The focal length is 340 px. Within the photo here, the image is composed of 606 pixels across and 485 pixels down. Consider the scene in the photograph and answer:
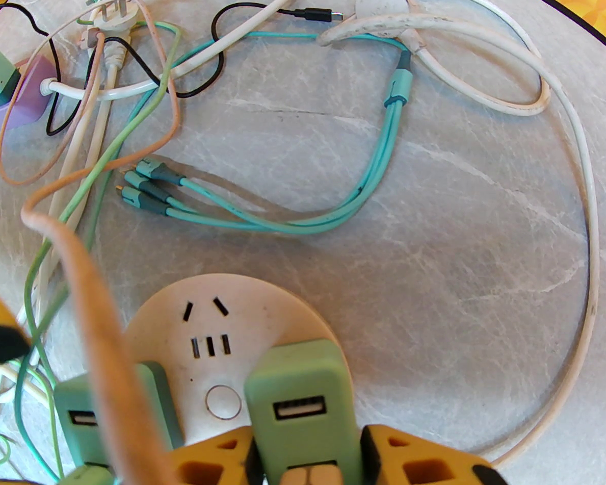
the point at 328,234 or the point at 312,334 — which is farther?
the point at 328,234

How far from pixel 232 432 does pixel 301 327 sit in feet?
0.160

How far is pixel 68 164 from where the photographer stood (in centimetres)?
14.4

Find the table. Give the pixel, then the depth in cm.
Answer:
(432,208), 15.6 cm

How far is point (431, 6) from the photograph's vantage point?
0.592 ft

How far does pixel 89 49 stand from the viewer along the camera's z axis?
17.1 centimetres

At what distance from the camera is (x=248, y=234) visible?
6.18 inches

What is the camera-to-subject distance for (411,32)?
155 millimetres

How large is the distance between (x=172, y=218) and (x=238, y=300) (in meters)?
0.065

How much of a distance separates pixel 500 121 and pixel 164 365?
0.688 feet

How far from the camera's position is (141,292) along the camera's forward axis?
155 millimetres

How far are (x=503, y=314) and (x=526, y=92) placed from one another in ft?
0.467

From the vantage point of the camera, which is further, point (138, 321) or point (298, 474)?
point (138, 321)

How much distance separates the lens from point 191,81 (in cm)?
17.4

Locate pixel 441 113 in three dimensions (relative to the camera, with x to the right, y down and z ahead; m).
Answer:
(0.075, -0.071, 0.165)

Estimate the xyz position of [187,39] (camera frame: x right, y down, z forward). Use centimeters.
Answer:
(-7.5, -13.3, 18.2)

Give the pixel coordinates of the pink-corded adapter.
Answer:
(300, 403)

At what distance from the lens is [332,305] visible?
150 millimetres

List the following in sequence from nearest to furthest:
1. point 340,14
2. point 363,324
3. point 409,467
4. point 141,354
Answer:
point 409,467 → point 141,354 → point 363,324 → point 340,14
